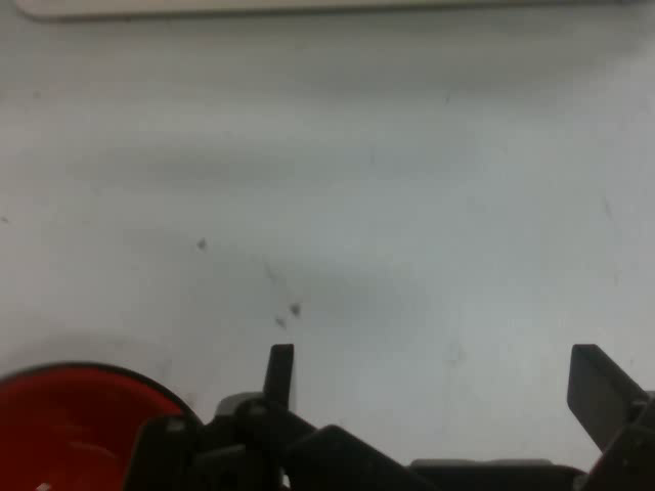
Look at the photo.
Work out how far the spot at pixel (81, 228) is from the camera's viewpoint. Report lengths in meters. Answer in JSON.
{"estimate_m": 0.378}
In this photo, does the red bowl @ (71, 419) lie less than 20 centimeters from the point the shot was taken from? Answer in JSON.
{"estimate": false}
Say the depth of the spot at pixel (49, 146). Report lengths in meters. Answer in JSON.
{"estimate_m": 0.401}
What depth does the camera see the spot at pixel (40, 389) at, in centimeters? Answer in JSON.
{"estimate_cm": 30.2}
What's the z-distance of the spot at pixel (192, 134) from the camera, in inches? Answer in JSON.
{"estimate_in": 16.1}
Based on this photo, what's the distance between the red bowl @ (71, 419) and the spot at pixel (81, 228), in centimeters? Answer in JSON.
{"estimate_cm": 11.8}
